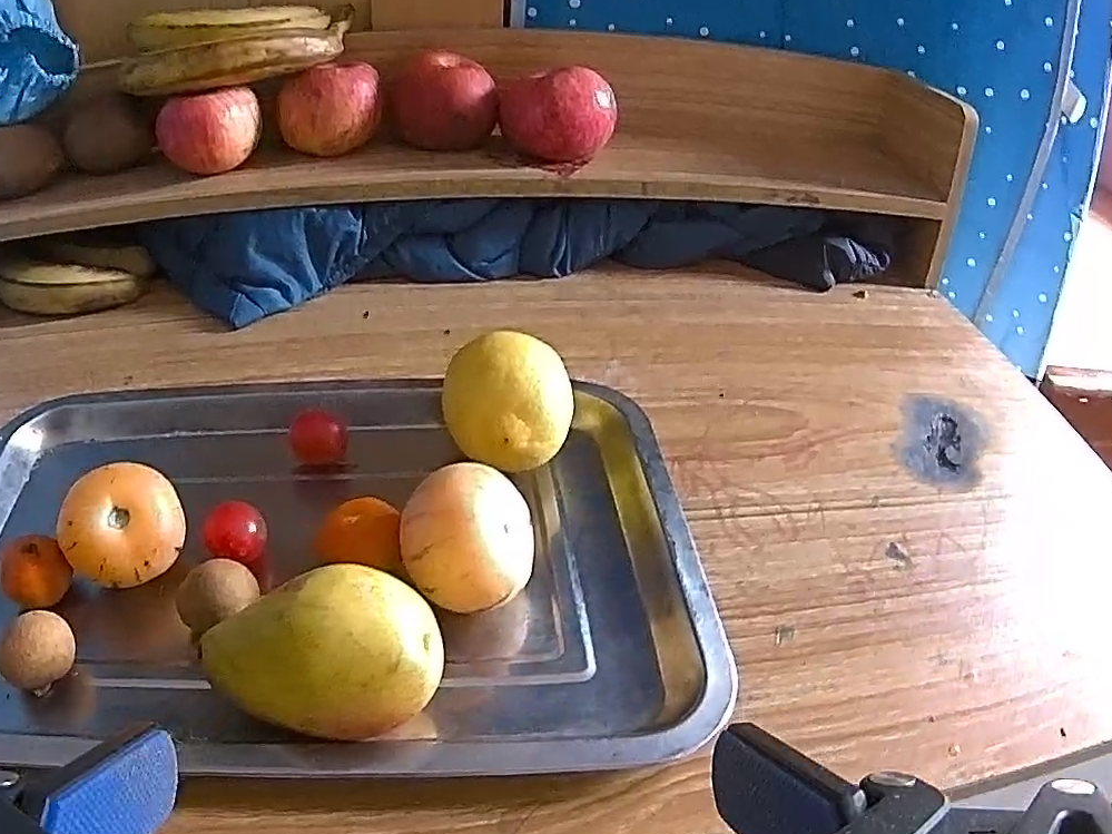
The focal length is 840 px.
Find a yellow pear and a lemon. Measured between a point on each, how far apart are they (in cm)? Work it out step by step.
Yellow pear: at (337, 655), depth ≈ 22.5 cm
Lemon: at (504, 393), depth ≈ 31.7 cm
Gap across the image ≈ 10.1 cm
Depth gap = 31.7 - 22.5 = 9.2 cm
Distance = √(gap across the image² + depth gap²) = √(10.1² + 9.2²) = 13.7 cm
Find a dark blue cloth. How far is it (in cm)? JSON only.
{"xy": [245, 267], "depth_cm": 44.9}
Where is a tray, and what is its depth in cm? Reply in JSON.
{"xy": [610, 665], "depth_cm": 27.8}
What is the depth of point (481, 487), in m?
0.275
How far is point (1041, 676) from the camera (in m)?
0.263
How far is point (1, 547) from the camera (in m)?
0.317
